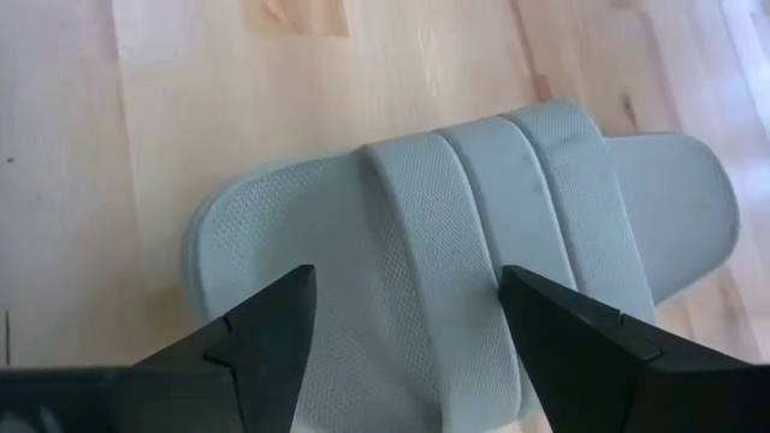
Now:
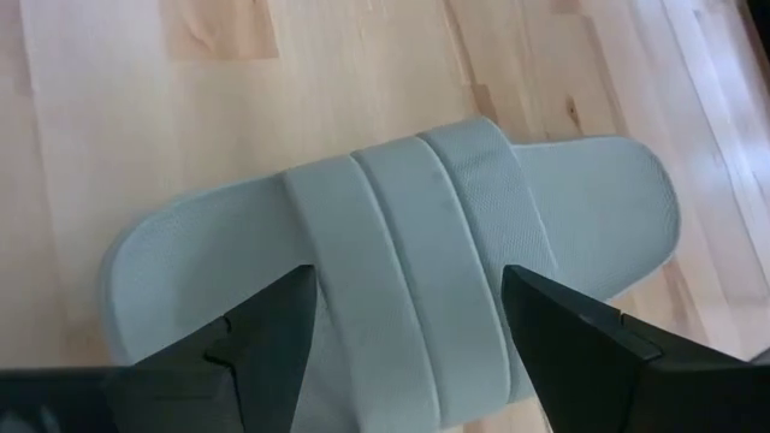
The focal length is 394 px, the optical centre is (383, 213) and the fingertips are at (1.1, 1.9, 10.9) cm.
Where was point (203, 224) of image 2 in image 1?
[286, 194]
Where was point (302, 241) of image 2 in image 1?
[385, 217]
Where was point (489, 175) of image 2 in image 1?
[576, 158]
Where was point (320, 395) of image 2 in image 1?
[397, 382]
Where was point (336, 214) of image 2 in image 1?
[421, 191]
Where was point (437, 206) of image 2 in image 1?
[523, 189]
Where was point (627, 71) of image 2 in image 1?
[682, 68]
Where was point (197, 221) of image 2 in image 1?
[280, 192]
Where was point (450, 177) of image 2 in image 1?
[539, 159]
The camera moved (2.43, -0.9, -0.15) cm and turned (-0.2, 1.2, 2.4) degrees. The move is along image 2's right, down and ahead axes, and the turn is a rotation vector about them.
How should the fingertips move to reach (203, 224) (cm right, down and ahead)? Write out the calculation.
Same point in image 1: (286, 194)
Lens distortion: small
With the camera's turn undone = (286, 194) rotated by (0.2, -1.2, -2.4) degrees = (276, 197)
Disparity in x = 276 - 203 = 73 px
Pixels from centre = 276 - 383 = -107 px
Depth = (focal length · move right - pixels from centre · move ahead) / disparity = (394 · 2.43 - (-107) · (-0.15)) / 73 = (957.42 - 16.05) / 73 = 941.37 / 73 = 12.9 cm
Right of the camera = (x - centre x) · depth / focal length = (203 - 383) · 12.9 / 394 = -5.9 cm
Down from the camera = (y - centre y) · depth / focal length = (224 - 213) · 12.9 / 394 = 0.4 cm
Offset = (right, down, depth) - fingertips = (-5.9, 0.4, 12.9) - (1.1, 1.9, 10.9) = (-7.0, -1.5, 2.0) cm
Between the fingers? no
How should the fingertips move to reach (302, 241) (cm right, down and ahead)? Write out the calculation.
Same point in image 1: (385, 217)
Lens distortion: small
With the camera's turn undone = (385, 217) rotated by (0.2, -1.2, -2.4) degrees = (377, 216)
Disparity in x = 377 - 302 = 75 px
Pixels from centre = 377 - 383 = -6 px
Depth = (focal length · move right - pixels from centre · move ahead) / disparity = (394 · 2.43 - (-6) · (-0.15)) / 75 = (957.42 - 0.9) / 75 = 956.52 / 75 = 12.8 cm
Right of the camera = (x - centre x) · depth / focal length = (302 - 383) · 12.8 / 394 = -2.6 cm
Down from the camera = (y - centre y) · depth / focal length = (241 - 213) · 12.8 / 394 = 0.9 cm
Offset = (right, down, depth) - fingertips = (-2.6, 0.9, 12.8) - (1.1, 1.9, 10.9) = (-3.7, -1.0, 1.9) cm
Between the fingers? no
